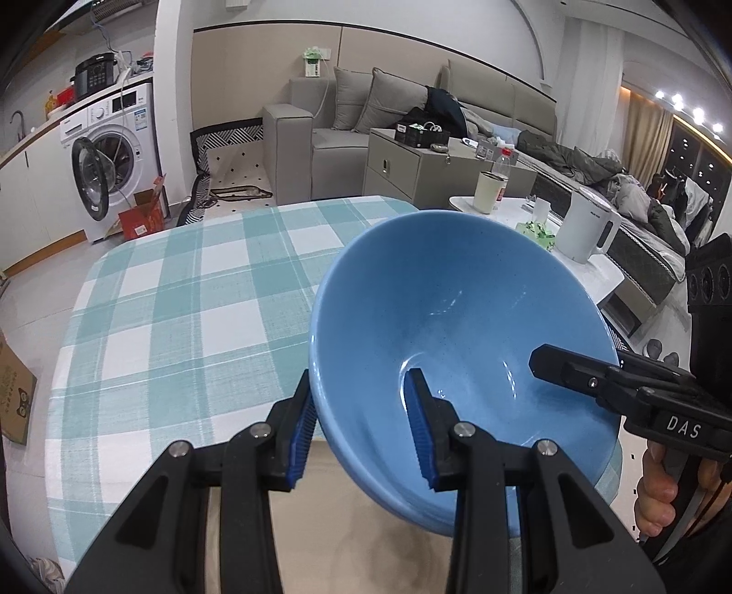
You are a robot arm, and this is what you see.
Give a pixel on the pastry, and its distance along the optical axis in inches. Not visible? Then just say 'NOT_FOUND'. NOT_FOUND
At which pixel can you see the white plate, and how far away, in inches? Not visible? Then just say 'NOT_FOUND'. NOT_FOUND
